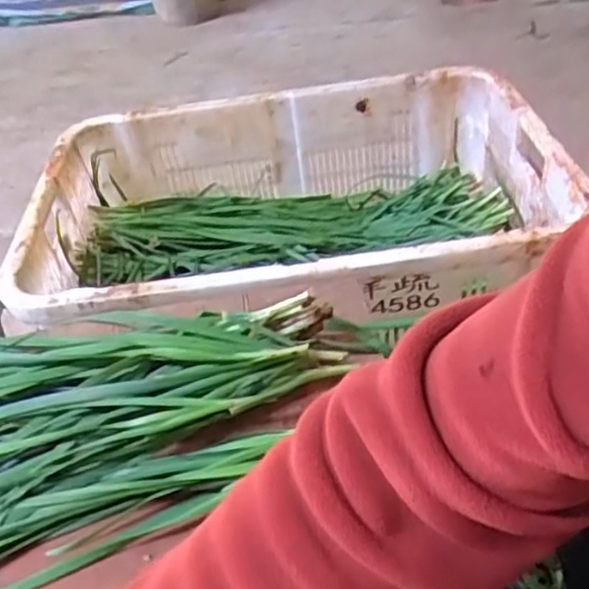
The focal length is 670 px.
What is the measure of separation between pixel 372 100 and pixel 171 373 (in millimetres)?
585

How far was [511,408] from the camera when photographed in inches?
9.97

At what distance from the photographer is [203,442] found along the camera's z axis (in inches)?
20.95

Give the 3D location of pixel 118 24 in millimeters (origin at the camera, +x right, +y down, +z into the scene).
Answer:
(-426, -651, 1634)

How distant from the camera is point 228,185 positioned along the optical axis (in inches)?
41.92

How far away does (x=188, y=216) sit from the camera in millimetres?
934

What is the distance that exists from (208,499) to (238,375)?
97mm

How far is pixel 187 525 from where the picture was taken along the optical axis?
18.68 inches

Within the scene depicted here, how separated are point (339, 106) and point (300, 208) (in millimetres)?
160

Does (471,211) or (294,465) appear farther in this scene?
(471,211)

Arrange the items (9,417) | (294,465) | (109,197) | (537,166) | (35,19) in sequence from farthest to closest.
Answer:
1. (35,19)
2. (109,197)
3. (537,166)
4. (9,417)
5. (294,465)

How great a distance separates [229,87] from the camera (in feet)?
5.76

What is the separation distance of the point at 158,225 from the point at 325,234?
0.24 metres

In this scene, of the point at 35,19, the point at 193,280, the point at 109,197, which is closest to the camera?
the point at 193,280

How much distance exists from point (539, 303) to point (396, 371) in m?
0.07

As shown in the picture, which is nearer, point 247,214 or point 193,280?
point 193,280

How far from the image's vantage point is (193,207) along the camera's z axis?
0.98 metres

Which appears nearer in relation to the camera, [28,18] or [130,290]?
[130,290]

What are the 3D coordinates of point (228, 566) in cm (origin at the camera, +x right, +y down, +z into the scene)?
(-2.9, 12.0, 29.5)

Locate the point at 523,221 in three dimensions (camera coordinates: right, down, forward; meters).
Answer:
(0.305, -0.098, 0.898)

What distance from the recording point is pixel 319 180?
1.06m

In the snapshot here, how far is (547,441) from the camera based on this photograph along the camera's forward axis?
0.24 m

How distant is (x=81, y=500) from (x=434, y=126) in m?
0.76
